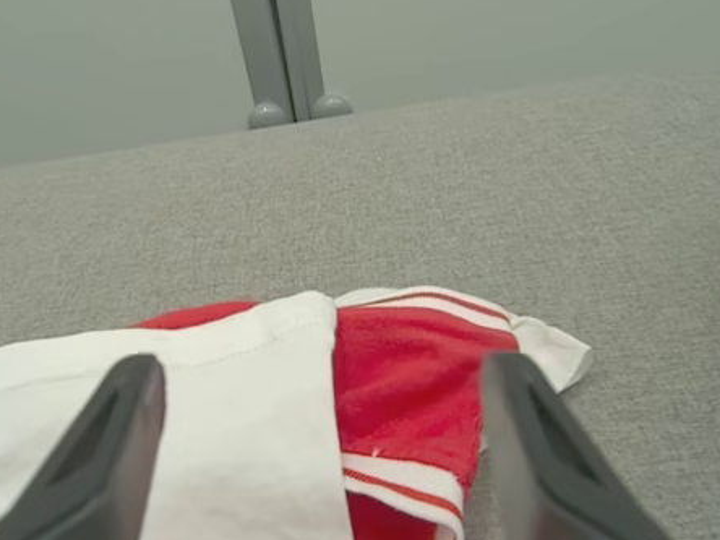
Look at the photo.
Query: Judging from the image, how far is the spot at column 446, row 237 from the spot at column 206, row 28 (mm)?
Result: 527 mm
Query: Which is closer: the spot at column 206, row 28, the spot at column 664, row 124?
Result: the spot at column 664, row 124
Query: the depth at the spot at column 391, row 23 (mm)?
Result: 776 mm
